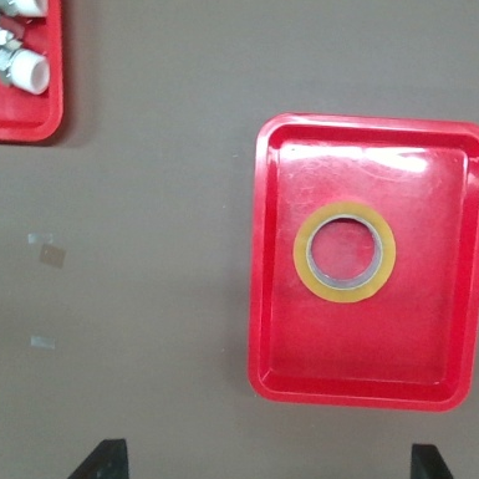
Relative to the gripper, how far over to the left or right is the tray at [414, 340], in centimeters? Right by 14.8 centimeters
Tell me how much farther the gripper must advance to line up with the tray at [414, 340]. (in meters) About 0.416 meters
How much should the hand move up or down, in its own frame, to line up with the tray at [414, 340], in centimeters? Down by 6.3 centimeters
